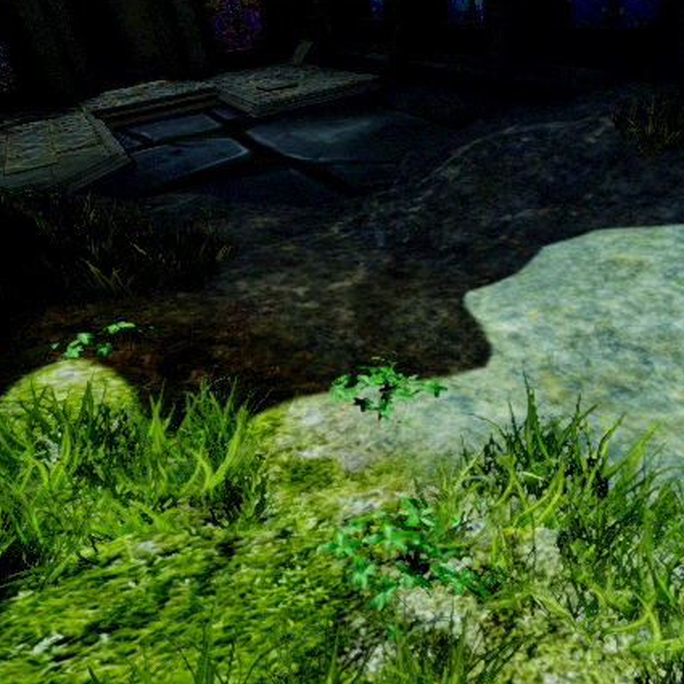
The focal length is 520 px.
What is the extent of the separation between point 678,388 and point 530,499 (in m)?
1.43

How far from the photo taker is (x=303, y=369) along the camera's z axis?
312 centimetres

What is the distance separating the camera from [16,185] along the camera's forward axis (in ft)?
26.8

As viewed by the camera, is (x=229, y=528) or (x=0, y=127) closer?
(x=229, y=528)

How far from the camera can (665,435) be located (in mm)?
2433

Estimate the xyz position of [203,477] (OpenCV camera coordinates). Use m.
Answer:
(-0.48, 0.47, 1.91)

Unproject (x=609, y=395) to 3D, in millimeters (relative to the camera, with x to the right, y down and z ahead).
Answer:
(1522, 302, 2803)

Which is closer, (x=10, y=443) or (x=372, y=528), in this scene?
(x=372, y=528)

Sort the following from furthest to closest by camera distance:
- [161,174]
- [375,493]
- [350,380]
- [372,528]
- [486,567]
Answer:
1. [161,174]
2. [350,380]
3. [375,493]
4. [372,528]
5. [486,567]

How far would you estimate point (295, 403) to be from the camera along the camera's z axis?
2.79 m

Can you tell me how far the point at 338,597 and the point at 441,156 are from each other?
613 centimetres

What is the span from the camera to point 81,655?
4.91ft

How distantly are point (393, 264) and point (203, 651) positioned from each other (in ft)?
12.4

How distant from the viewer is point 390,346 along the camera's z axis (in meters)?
3.37

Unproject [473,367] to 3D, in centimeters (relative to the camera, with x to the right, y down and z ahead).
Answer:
(82, 16, 311)

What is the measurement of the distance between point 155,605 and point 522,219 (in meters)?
4.51

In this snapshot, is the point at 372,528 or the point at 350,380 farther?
the point at 350,380

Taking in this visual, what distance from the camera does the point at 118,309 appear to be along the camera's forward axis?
13.3 ft

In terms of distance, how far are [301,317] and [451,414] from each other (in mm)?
1499

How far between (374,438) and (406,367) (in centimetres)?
73

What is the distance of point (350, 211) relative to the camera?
6245 millimetres

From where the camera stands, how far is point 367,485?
2.21 m

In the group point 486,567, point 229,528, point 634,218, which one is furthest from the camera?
point 634,218
